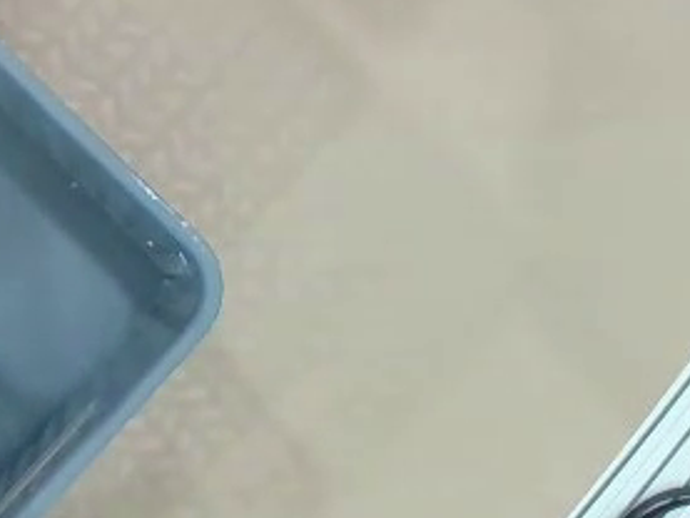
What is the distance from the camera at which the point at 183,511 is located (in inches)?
16.86

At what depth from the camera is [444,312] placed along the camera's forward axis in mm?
461

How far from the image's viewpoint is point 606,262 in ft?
1.589

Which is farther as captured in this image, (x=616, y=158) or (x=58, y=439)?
(x=616, y=158)

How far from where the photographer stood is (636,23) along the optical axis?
489mm

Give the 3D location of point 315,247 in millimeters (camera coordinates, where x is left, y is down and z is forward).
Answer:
(15, -6, 445)

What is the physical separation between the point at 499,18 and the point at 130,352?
259mm

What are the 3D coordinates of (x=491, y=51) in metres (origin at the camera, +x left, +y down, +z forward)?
(-0.078, -0.111, 0.467)

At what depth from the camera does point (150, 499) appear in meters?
0.424

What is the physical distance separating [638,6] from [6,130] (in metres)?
0.351

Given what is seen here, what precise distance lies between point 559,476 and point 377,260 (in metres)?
0.159

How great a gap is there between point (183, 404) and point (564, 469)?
211 millimetres

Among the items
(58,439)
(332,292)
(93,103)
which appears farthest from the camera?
(332,292)

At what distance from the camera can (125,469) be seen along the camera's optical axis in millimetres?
422

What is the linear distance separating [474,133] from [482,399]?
0.458ft

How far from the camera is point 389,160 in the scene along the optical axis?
0.453 metres

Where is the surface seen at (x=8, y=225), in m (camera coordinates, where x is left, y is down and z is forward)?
(0.159, -0.017, 0.407)

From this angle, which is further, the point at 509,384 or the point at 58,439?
the point at 509,384

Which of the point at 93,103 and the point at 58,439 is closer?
the point at 58,439

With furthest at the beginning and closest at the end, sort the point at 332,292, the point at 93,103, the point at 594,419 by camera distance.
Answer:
the point at 594,419 → the point at 332,292 → the point at 93,103

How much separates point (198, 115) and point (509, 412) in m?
0.223

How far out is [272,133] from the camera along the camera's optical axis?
439 millimetres

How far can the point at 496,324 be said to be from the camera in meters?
0.468
